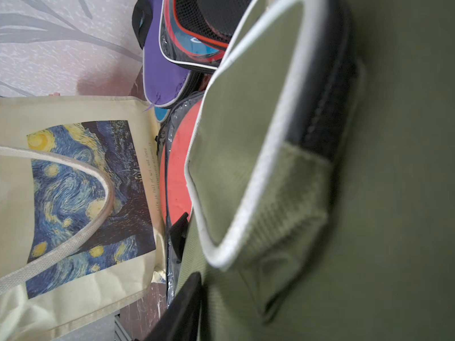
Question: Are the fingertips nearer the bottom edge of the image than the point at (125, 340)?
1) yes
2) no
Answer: 2) no

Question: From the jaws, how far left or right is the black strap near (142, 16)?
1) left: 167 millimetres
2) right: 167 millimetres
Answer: 1) left: 167 millimetres

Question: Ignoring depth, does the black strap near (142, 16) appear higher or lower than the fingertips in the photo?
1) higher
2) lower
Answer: 1) higher

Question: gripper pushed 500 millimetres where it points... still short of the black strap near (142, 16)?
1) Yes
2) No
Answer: 2) No

